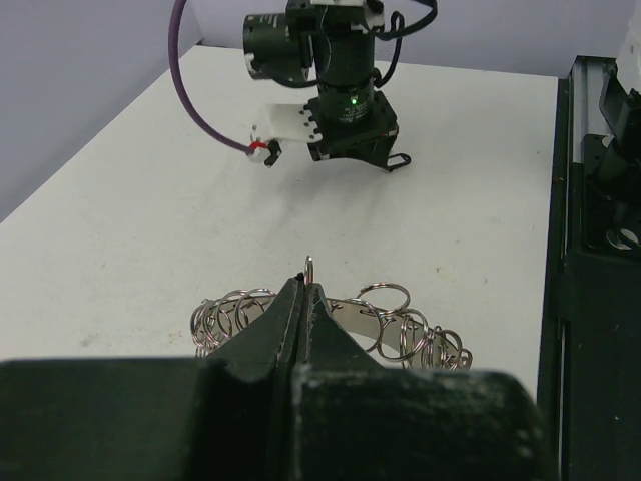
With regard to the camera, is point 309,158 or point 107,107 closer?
point 309,158

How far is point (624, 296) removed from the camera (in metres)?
0.388

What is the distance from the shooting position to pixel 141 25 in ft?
2.336

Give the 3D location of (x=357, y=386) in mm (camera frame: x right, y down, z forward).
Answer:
(3, 12, 32)

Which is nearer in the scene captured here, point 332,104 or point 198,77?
point 332,104

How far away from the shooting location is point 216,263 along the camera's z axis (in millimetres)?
470

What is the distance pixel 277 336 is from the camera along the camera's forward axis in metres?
0.091

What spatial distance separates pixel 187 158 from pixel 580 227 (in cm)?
53.0

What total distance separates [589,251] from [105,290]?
0.549 meters

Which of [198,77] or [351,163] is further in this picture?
[198,77]

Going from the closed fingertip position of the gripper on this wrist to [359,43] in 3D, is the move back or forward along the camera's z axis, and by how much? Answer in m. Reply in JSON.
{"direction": "forward", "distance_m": 0.190}

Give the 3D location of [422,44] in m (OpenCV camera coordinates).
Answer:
(0.188, -0.363, 0.709)

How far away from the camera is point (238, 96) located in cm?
68.6

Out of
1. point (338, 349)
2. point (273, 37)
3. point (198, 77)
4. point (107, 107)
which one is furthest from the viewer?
point (198, 77)

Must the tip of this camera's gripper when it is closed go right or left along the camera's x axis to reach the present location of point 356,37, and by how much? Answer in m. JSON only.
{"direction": "right", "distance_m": 0.037}

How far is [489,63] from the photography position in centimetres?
69.0

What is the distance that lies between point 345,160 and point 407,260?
18.5 centimetres

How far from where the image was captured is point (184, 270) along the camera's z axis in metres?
0.468

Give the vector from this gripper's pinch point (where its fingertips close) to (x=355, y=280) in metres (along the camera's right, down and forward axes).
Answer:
(0.045, 0.021, 0.285)

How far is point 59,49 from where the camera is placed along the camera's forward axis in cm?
58.7

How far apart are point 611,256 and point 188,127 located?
0.608 metres

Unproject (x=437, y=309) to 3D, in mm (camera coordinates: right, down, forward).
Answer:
(122, 66, 403)

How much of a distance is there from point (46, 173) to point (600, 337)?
761 mm

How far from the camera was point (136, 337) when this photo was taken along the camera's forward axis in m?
0.420

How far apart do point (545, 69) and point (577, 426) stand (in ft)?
1.938

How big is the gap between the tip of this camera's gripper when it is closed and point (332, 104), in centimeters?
28.8

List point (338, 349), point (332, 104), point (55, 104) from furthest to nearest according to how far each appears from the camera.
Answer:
point (55, 104)
point (332, 104)
point (338, 349)
